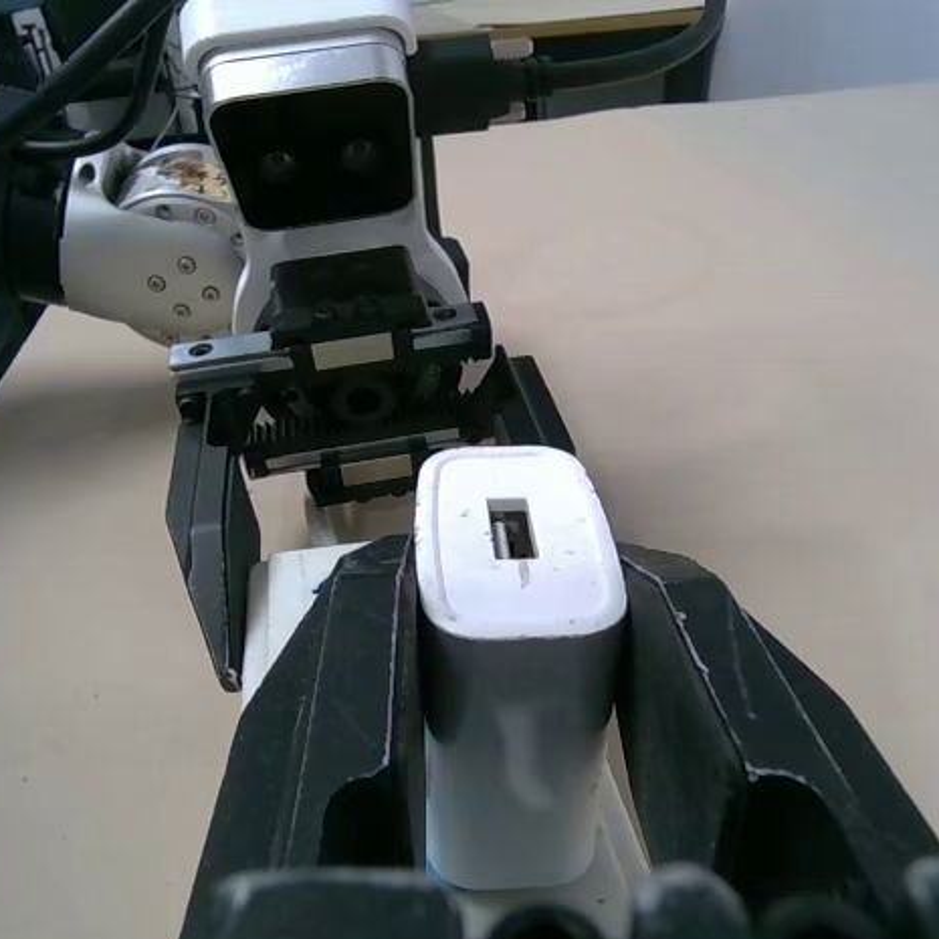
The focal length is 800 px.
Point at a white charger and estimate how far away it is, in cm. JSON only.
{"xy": [517, 556], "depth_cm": 9.1}
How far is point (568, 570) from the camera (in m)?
0.086
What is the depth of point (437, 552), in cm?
8.9
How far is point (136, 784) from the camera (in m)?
0.169
